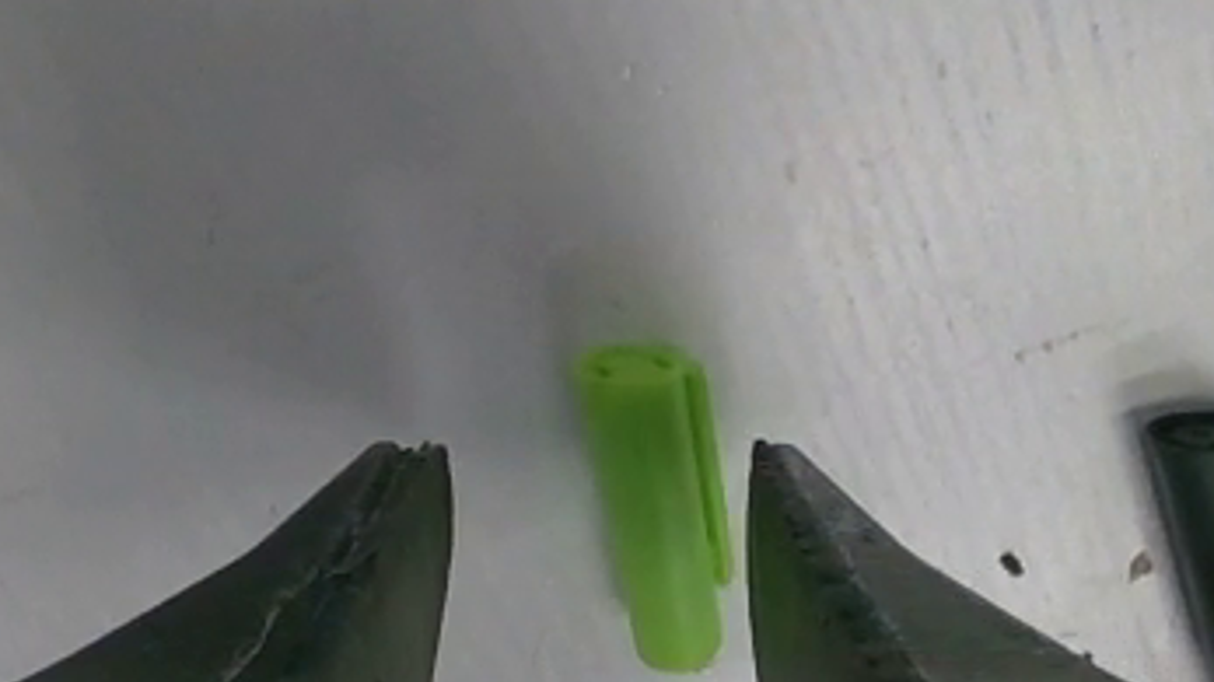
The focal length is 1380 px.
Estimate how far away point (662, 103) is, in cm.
14.6
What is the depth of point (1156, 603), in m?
0.178
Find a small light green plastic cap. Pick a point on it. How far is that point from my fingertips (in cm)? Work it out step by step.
Where the fingertips would meet: at (590, 470), depth ≈ 14.9 cm
Small light green plastic cap: at (645, 396), depth ≈ 15.2 cm
Ahead = object depth - fingertip depth = 15.2 - 14.9 = 0.3 cm
Right of the fingertips ≈ 0.6 cm
Down from the fingertips ≈ -0.8 cm
Total distance = √(ahead² + right² + down²) = √(0.3² + 0.6² + (-0.8)²) = 1.0 cm
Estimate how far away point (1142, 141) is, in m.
0.152
